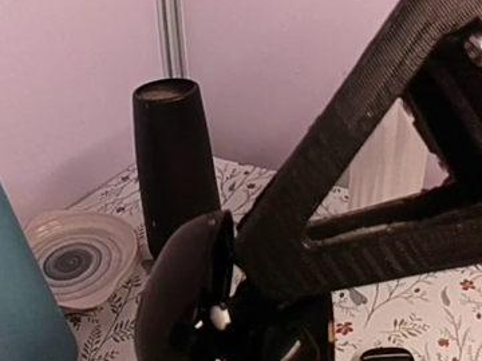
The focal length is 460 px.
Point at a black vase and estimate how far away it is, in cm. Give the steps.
Location: (178, 189)
Edge pixels: (138, 171), (212, 160)
Size in the image = sqrt((212 - 138)^2 + (171 - 160)^2) = 75 px
Physical size: about 8.2 cm
Depth = focal length * physical size / size in the image = 460 * 8.2 / 75 = 50.3 cm
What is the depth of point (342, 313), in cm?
46.8
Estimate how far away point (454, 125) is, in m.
0.091
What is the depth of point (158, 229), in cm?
50.9
